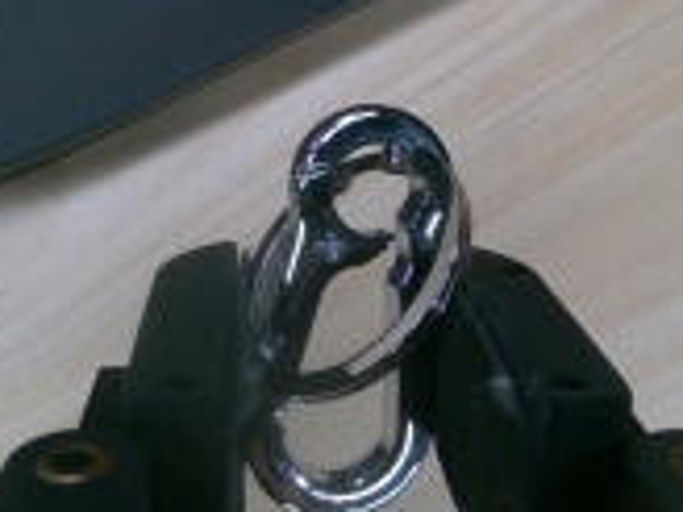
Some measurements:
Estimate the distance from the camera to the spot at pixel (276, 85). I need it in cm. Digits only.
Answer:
19.4
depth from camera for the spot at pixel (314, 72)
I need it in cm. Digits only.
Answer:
19.6
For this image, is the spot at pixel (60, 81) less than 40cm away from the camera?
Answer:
yes
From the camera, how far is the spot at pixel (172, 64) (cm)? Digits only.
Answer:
18.9
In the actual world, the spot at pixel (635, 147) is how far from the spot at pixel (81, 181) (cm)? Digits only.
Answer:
12.5
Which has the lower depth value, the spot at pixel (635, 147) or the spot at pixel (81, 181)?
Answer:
spot at pixel (81, 181)
